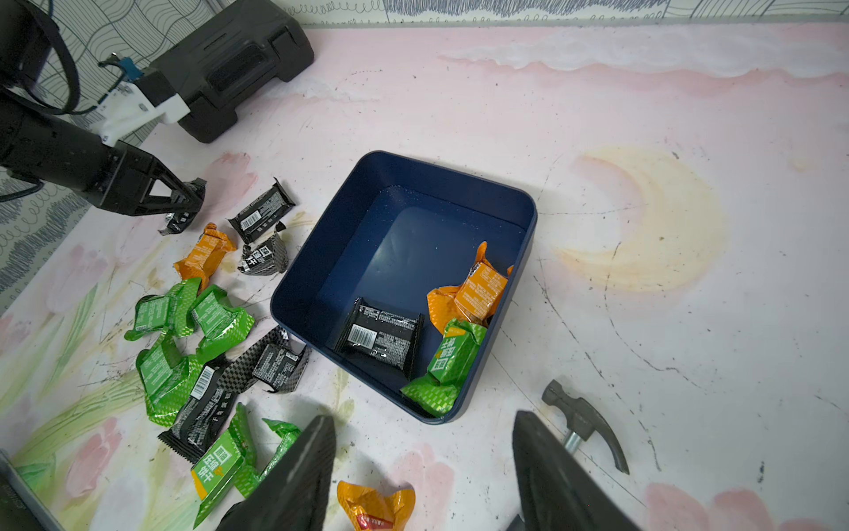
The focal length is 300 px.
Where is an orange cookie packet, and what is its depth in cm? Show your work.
Pixel: (376, 511)
Edges: (340, 505), (411, 513)
Span in pixels = √((411 − 340)² + (513 − 505)²) = 71 px
Real span ≈ 5.3 cm
Depth = focal length × real span / span in pixels = 300 × 5.3 / 71 = 22.4 cm
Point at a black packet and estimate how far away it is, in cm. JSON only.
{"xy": [381, 334], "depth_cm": 26.7}
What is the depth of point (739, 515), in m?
0.188
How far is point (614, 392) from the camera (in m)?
0.228
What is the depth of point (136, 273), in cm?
40.5
